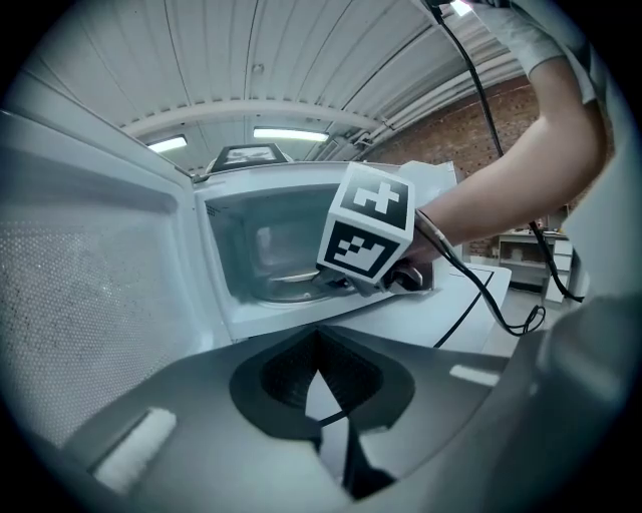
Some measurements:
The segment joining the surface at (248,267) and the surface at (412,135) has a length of 303 cm.
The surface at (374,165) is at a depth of 24 cm.
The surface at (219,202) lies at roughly 20 cm from the camera.
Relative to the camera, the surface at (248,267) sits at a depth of 42 cm.
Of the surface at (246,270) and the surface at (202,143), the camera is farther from the surface at (202,143).
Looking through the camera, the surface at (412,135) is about 189 cm away.
